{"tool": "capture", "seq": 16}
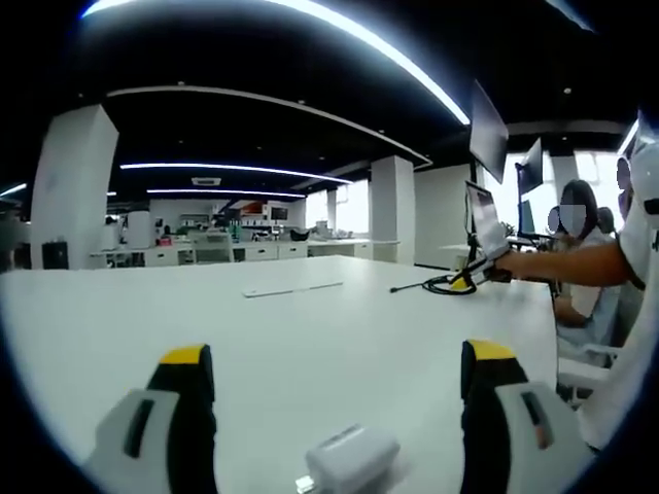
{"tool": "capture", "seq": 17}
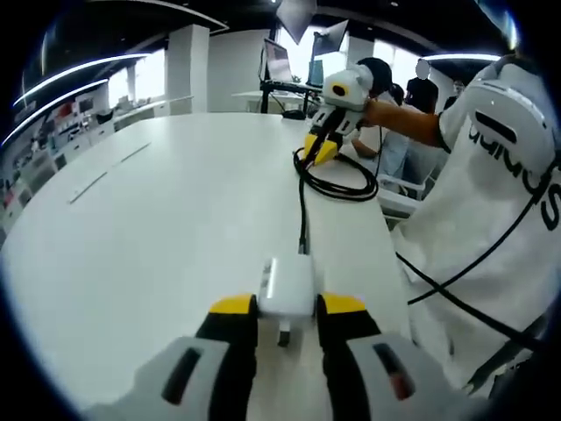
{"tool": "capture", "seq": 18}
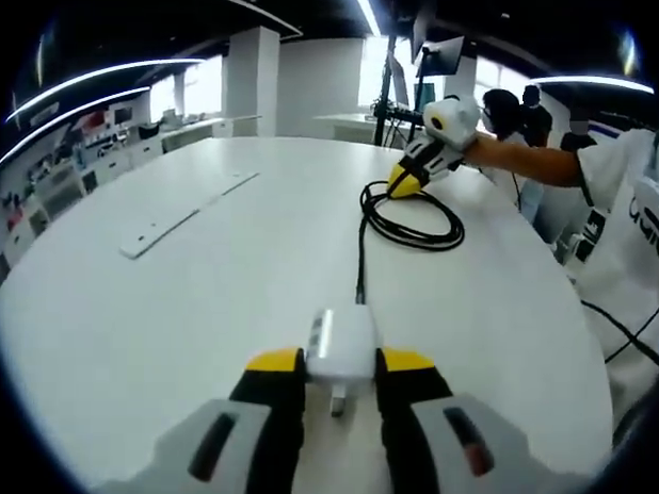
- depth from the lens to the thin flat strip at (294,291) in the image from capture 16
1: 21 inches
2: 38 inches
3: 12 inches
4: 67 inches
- 1
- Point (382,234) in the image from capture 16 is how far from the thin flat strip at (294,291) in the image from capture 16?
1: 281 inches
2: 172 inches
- 2
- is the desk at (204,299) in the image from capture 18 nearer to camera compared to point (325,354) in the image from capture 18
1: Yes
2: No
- 2
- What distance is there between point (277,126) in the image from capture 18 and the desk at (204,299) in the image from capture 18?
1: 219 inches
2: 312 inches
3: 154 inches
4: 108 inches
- 1
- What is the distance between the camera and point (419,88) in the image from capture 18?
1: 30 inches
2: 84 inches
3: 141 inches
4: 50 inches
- 4
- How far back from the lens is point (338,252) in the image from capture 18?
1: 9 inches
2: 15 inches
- 1
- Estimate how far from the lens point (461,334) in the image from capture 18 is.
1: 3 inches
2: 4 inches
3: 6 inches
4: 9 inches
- 3
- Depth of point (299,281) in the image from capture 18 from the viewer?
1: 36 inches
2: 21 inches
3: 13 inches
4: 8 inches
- 4
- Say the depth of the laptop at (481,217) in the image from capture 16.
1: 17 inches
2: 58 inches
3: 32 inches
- 3
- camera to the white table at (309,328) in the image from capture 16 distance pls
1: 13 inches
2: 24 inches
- 1
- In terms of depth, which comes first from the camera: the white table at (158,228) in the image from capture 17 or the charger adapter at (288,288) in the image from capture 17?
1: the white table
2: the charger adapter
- 2
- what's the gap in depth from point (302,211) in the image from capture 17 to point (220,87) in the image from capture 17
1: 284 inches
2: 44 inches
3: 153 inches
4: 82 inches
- 3
